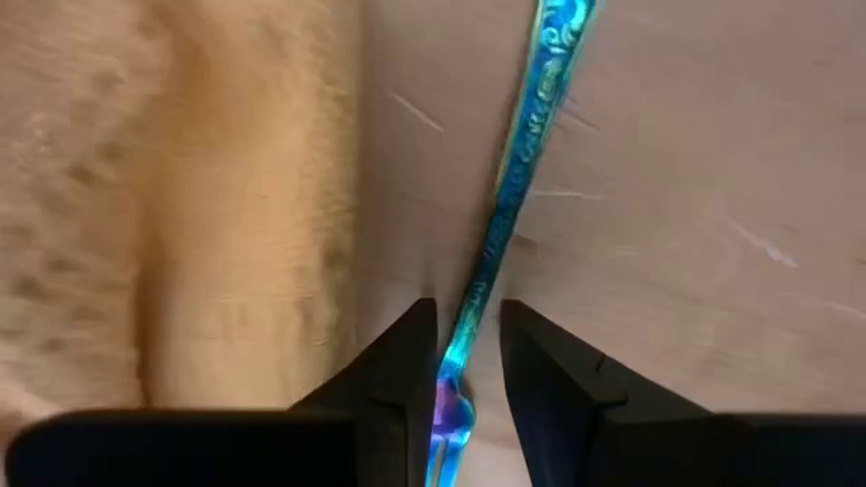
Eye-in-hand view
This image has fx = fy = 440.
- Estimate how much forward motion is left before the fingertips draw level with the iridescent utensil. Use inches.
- 0.4 inches
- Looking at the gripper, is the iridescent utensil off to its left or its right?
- right
